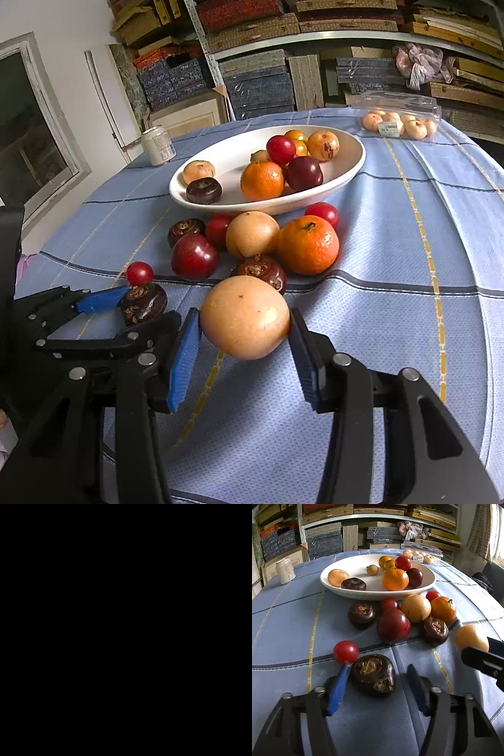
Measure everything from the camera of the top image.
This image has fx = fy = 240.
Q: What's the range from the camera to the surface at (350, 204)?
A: 226 millimeters
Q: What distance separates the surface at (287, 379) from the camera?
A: 126 millimeters
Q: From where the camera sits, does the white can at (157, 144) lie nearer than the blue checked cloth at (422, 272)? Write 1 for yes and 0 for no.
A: 0
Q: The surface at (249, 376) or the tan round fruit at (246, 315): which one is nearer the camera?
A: the tan round fruit at (246, 315)
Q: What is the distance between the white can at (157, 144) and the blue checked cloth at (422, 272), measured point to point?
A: 543 millimeters
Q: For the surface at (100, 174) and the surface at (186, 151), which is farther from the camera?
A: the surface at (100, 174)
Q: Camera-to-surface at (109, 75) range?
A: 1056 millimeters
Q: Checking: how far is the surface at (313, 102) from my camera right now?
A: 1150 millimeters
